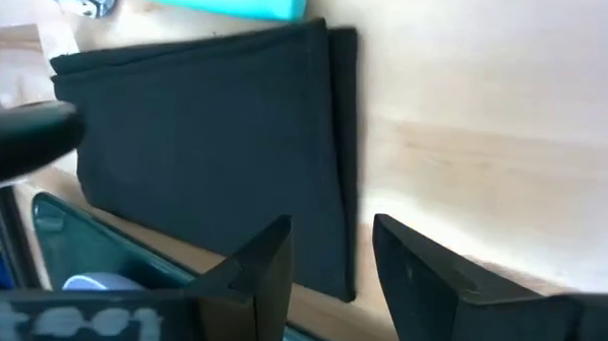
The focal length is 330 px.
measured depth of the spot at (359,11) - 108 millimetres
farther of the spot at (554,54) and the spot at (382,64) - the spot at (382,64)
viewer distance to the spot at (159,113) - 186 millimetres
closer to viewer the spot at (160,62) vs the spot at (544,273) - the spot at (544,273)
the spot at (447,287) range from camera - 62 millimetres
